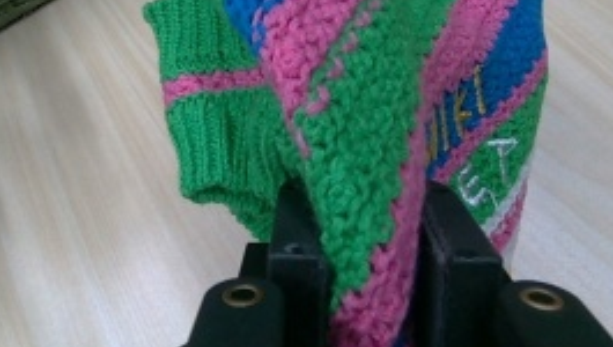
Ranking the spot at pixel (139, 109) and the spot at pixel (216, 158) by depth, the farther comes out as the spot at pixel (139, 109).
The image puts the spot at pixel (49, 227) at a depth of 27 centimeters.
Looking through the camera, the spot at pixel (156, 264) is about 24 centimeters away.
Comparing the spot at pixel (387, 121) and the spot at pixel (593, 176), the more distant object is the spot at pixel (593, 176).
